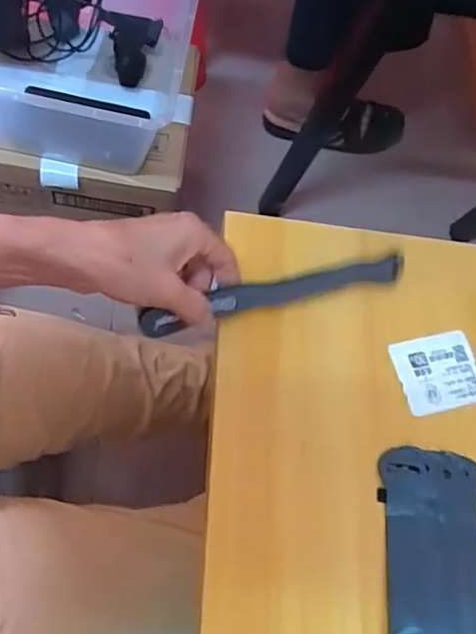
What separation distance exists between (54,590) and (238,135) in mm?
1038

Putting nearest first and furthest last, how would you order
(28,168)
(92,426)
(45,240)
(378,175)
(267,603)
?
(45,240)
(267,603)
(92,426)
(28,168)
(378,175)

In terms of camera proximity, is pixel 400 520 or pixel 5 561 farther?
pixel 5 561

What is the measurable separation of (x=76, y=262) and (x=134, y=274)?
0.109 feet

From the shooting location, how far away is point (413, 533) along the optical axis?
38.4cm

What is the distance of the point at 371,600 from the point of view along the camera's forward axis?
375mm

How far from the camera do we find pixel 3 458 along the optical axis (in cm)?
49.1

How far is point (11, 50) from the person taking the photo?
0.65 meters

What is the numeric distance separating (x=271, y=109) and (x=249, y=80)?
13.0cm

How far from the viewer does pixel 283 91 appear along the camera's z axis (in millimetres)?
982

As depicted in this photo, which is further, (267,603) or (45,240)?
(267,603)

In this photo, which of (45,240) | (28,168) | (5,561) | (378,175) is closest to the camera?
(45,240)

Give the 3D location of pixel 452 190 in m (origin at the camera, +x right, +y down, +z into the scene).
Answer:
(0.405, -0.252, 1.133)

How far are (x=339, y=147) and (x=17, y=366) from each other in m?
0.82

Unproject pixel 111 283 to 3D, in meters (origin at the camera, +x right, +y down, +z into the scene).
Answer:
(-0.072, -0.019, 0.307)

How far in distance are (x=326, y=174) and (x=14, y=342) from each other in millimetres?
814

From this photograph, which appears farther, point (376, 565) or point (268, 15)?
point (268, 15)

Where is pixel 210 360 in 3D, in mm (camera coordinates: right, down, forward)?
(-33, 44, 625)

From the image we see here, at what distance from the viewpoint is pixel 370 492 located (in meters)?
0.39

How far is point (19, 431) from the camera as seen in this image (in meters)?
0.48

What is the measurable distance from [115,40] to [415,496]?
618mm

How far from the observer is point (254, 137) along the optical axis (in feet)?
4.12

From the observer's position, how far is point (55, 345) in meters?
0.51
